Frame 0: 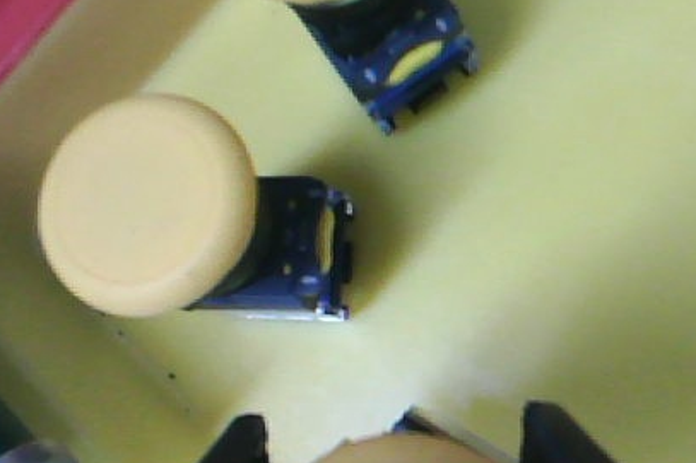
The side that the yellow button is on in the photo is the left.
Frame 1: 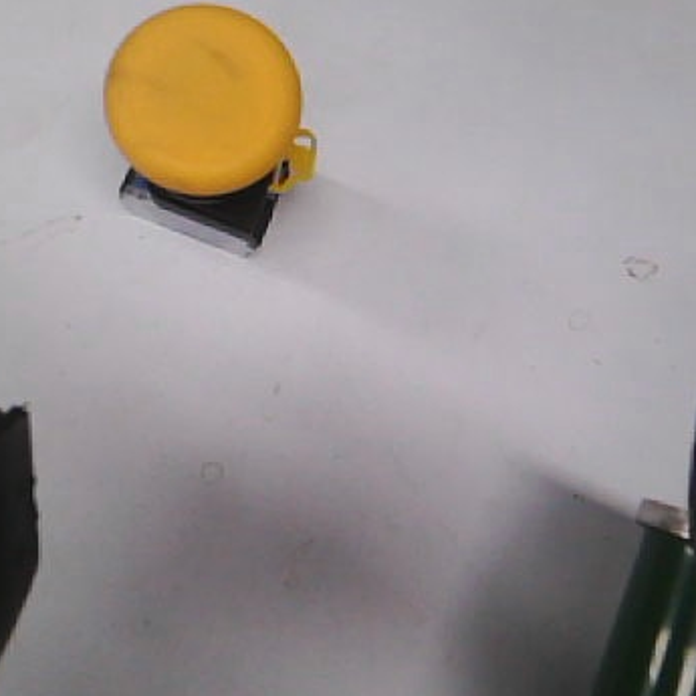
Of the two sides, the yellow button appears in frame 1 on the left.
